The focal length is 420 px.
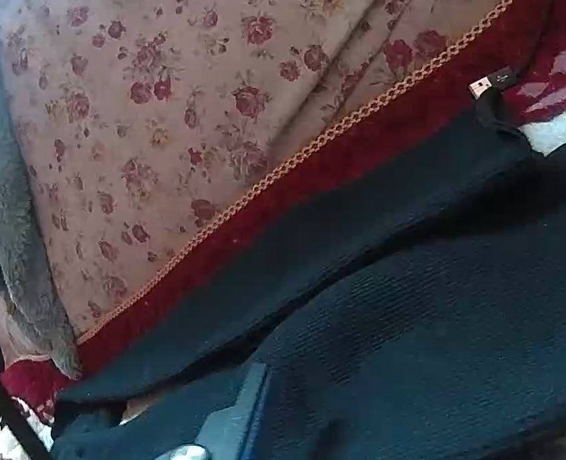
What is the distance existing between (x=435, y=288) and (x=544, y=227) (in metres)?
0.038

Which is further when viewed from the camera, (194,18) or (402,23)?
(194,18)

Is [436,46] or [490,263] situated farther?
[436,46]

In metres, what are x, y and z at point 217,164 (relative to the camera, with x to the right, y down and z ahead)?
(-0.060, -0.060, 0.375)

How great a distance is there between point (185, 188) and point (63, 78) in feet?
0.746

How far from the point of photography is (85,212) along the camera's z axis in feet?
1.597

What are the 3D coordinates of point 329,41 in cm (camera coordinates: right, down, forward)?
(3.2, -14.5, 29.6)

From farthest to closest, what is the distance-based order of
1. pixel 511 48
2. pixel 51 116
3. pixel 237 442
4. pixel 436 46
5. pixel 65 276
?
pixel 65 276 > pixel 51 116 > pixel 436 46 > pixel 511 48 > pixel 237 442

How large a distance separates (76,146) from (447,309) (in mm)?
477

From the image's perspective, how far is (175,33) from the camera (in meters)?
0.363

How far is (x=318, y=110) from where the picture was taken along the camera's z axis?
323 millimetres

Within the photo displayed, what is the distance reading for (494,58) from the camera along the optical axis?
23.6 centimetres

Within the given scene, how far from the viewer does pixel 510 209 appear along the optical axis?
12.2cm

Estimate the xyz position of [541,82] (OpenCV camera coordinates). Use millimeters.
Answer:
(142, -88, 193)

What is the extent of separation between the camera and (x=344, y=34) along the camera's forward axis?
0.949ft

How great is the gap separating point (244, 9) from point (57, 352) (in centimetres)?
56.0

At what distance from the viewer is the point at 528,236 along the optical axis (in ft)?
0.350

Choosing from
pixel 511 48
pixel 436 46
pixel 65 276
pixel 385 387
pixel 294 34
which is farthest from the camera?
pixel 65 276

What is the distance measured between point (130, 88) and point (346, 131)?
0.236 meters

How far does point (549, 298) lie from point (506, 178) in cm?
5.1

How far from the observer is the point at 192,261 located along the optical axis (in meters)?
0.419

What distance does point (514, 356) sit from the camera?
0.082 m

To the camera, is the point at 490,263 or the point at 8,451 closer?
the point at 490,263
